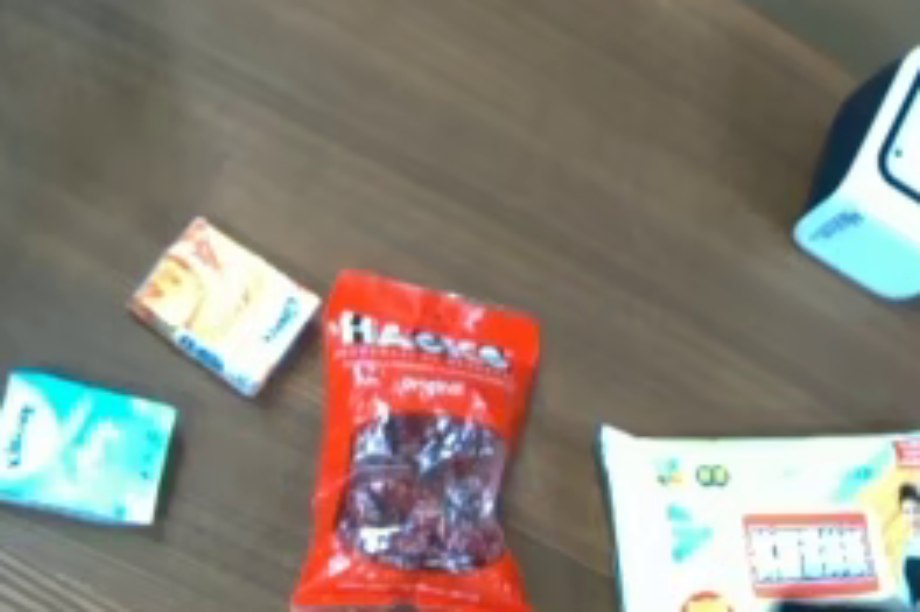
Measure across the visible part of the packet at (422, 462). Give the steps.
Actual span ~ 15.3 cm
Edges: (413, 606), (433, 292)
Span in the image = sqrt((433 - 413)**2 + (606 - 292)**2) = 315 px
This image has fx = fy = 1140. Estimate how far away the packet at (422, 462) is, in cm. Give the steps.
Depth = focal length * actual span / span in the image = 1140 * 15.3 / 315 = 55.4 cm
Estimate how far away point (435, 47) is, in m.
0.64
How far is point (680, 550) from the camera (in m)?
0.56
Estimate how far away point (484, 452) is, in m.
0.53
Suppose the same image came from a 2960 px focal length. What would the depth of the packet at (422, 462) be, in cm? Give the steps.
Depth = focal length * actual span / span in the image = 2960 * 15.3 / 315 = 143.8 cm
